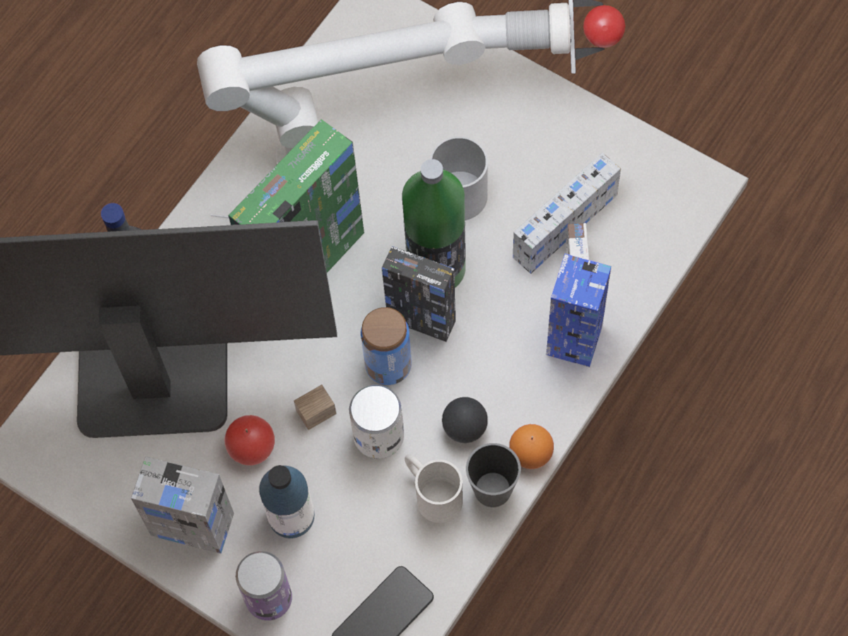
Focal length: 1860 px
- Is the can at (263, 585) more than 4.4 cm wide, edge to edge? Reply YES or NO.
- YES
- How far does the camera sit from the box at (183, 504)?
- The depth is 249 cm.
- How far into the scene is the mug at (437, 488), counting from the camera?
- Its depth is about 267 cm.
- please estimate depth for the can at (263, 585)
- Estimated at 249 cm.
